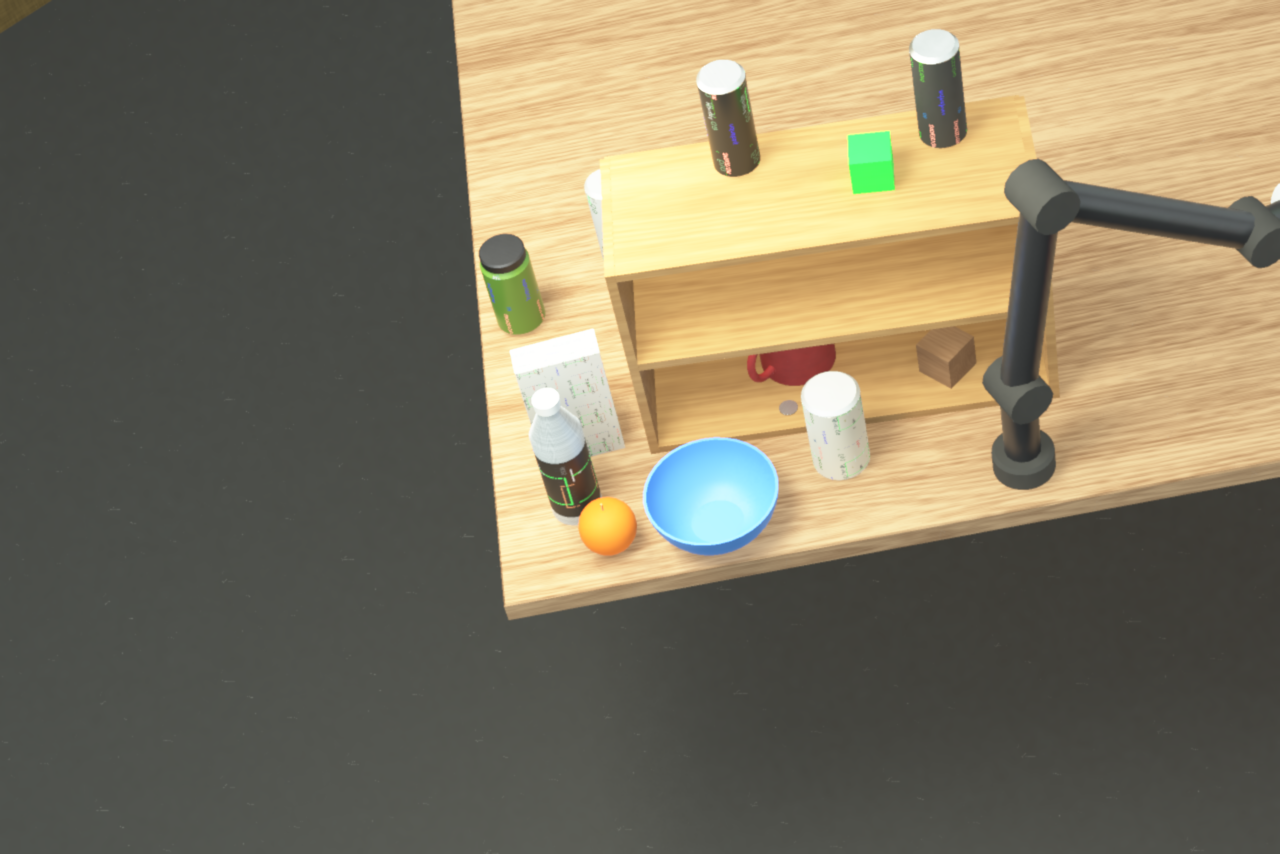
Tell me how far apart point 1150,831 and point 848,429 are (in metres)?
0.953

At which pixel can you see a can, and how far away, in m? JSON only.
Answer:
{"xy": [938, 88], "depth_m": 2.745}

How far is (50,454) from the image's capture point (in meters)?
4.292

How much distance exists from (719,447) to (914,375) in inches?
10.01

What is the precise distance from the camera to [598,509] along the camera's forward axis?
9.491ft

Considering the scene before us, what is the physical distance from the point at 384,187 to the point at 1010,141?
1963mm

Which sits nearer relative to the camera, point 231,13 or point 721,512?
point 721,512

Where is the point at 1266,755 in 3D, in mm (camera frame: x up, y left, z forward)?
(-452, -863, 3545)

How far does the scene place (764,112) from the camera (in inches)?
131.82

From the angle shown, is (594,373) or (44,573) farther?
(44,573)

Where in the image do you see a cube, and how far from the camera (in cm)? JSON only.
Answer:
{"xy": [871, 162], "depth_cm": 275.9}

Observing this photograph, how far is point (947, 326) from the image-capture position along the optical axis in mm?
2863

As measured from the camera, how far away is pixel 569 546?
2944 millimetres

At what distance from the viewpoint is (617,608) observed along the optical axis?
389.1cm

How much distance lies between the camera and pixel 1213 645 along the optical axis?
3.672 metres

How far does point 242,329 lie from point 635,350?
1659mm

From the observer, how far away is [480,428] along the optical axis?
4169mm

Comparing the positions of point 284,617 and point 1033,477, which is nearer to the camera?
point 1033,477

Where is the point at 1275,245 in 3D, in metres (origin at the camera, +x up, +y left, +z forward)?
(0.192, -0.673, 2.728)
